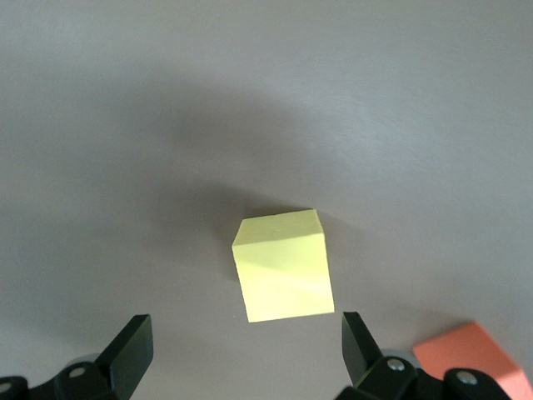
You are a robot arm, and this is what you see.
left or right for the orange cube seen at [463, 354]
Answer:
right
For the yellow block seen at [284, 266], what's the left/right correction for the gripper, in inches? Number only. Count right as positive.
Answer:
+0.9
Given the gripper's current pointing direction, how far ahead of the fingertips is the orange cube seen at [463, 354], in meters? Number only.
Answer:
0.088
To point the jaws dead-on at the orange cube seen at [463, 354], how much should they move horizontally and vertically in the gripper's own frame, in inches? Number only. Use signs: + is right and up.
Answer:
[+6.7, -3.0]
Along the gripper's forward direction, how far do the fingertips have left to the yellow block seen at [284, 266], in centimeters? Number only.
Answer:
5.4
